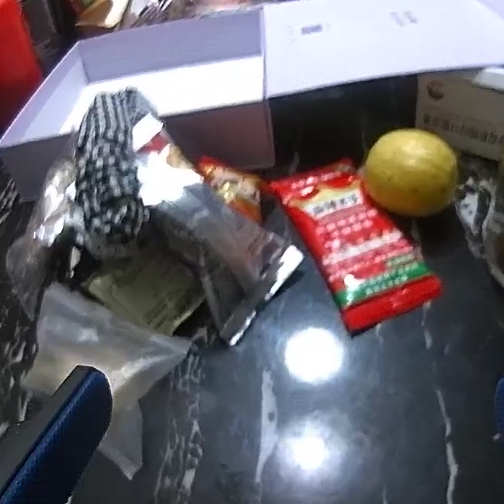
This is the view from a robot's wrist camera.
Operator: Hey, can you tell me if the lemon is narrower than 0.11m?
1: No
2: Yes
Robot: 2
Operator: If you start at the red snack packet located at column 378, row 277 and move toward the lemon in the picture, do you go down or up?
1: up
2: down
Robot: 1
